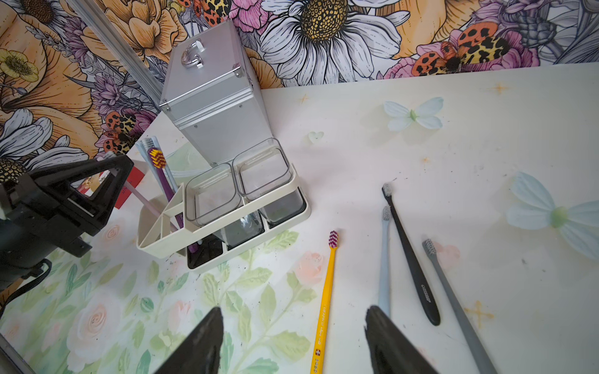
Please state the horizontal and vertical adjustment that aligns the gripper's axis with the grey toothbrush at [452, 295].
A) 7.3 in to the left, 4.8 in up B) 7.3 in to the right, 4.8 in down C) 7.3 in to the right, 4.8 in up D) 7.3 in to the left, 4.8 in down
B
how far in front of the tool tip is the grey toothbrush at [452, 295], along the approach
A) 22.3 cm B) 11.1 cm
B
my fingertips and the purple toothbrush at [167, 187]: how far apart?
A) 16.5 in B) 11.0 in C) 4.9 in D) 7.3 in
B
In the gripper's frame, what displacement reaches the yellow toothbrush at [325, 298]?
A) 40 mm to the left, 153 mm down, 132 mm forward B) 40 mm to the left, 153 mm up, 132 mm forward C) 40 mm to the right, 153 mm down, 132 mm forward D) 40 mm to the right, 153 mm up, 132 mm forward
C
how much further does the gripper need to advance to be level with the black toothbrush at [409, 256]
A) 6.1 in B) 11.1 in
A
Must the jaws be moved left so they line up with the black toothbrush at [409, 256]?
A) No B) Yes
A
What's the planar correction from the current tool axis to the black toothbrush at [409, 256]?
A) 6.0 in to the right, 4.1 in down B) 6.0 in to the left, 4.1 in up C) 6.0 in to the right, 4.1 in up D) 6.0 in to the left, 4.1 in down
A
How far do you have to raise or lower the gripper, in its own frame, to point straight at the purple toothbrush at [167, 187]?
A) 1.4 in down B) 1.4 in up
A
